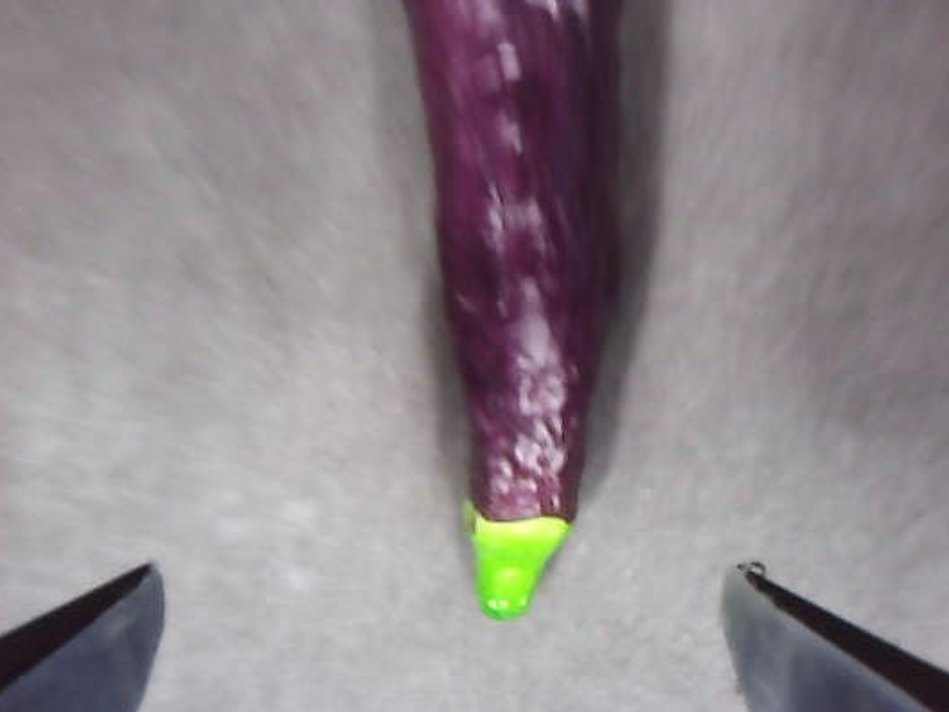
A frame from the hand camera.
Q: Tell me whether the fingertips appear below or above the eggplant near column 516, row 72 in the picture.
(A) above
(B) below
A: (B) below
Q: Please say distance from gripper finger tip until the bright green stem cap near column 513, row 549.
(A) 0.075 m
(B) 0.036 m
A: (B) 0.036 m
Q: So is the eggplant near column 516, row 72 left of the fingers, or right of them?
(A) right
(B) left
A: (A) right
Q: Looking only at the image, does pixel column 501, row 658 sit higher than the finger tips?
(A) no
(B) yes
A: (A) no
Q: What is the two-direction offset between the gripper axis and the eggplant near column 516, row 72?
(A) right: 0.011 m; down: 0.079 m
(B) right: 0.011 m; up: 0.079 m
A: (B) right: 0.011 m; up: 0.079 m
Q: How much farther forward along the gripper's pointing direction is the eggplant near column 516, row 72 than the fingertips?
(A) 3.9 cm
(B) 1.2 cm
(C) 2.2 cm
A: (A) 3.9 cm
